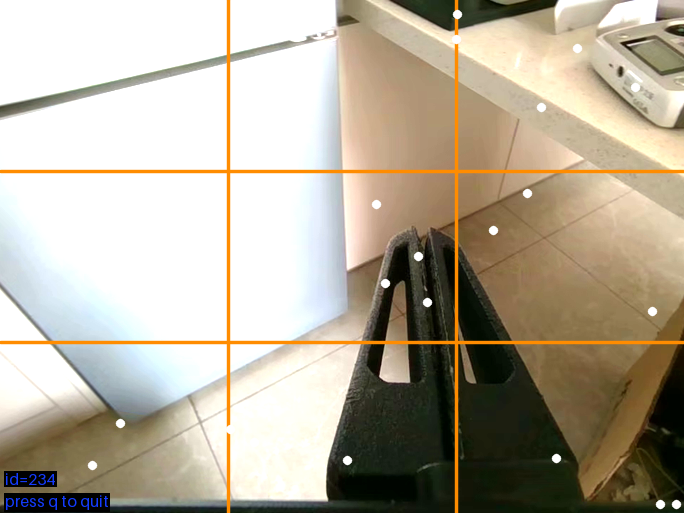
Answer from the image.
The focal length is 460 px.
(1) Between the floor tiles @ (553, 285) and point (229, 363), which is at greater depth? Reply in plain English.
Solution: Farther: the floor tiles @ (553, 285)
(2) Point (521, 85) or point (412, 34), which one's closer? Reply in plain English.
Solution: It looks like point (521, 85) is nearer.
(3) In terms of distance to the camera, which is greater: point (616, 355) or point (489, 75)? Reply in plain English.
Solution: It's point (616, 355).
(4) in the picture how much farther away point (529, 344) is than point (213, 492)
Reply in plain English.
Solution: Depth difference is 199 mm.
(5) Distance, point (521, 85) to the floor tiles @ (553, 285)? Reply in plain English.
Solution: 962 mm
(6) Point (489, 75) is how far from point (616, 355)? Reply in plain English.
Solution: About 947 mm apart.
